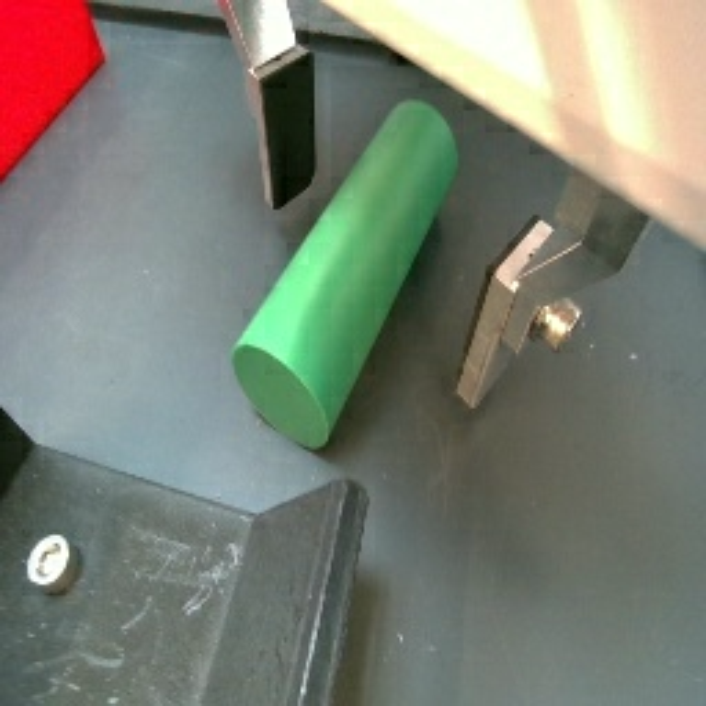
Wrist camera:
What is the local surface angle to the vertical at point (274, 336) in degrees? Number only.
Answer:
86
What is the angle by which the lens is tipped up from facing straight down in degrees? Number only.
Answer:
38
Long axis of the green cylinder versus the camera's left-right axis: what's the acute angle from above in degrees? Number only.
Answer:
61
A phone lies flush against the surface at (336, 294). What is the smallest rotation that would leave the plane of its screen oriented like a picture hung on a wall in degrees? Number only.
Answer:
66
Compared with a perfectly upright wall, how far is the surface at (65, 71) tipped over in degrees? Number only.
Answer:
1
